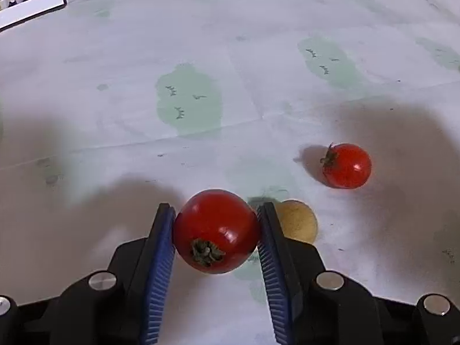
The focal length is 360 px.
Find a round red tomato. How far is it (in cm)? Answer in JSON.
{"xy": [218, 232], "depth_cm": 10.8}
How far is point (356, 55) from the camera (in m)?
0.293
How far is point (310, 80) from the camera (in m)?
0.263
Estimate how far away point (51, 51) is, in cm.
26.7
